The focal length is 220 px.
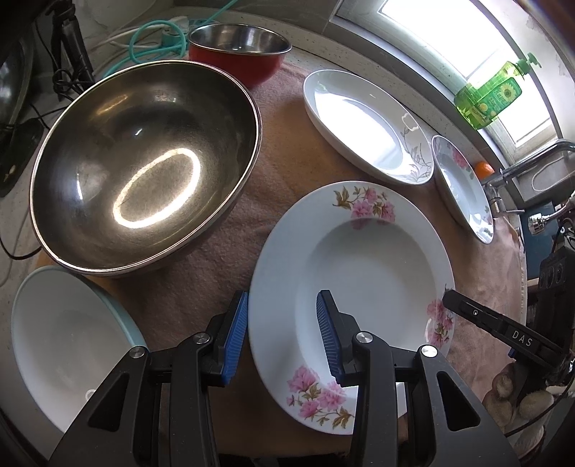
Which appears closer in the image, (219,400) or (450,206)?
(219,400)

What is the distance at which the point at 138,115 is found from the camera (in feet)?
0.366

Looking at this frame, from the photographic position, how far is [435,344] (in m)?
0.155

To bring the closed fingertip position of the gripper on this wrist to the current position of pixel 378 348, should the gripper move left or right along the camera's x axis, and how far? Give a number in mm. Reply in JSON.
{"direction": "right", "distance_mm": 36}

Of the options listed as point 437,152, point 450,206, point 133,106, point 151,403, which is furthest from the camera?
point 437,152

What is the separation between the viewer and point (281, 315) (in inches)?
4.97

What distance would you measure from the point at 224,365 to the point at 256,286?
0.187 ft

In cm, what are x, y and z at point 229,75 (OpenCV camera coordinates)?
(-3.4, -10.4, 10.9)

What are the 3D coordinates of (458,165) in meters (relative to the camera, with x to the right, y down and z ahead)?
(0.299, -0.126, 0.275)

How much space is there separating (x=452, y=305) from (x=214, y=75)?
0.887ft

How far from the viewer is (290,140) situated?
0.191m

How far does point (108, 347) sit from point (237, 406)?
0.098m

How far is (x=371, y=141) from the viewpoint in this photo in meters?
0.226

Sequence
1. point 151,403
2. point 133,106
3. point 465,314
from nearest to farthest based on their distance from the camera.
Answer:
point 151,403, point 133,106, point 465,314

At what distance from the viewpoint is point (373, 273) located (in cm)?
17.2

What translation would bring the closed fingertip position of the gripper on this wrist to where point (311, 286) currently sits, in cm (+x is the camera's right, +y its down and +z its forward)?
(1.9, -0.3, 1.5)

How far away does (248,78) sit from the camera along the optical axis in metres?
0.173

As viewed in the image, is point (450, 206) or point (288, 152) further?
point (450, 206)

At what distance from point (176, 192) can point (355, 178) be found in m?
0.160

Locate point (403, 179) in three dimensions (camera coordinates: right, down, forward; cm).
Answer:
(12.1, -6.0, 19.4)

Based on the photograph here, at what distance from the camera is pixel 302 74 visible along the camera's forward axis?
0.236 meters

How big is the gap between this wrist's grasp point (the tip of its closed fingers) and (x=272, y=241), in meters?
0.034

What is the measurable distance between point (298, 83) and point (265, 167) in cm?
15.0

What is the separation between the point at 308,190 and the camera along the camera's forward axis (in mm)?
180

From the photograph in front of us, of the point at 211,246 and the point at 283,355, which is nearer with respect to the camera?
the point at 283,355

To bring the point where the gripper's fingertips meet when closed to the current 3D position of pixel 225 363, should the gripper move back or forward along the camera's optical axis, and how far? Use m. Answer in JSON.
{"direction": "back", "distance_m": 0.060}

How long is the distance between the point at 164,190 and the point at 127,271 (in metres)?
0.065
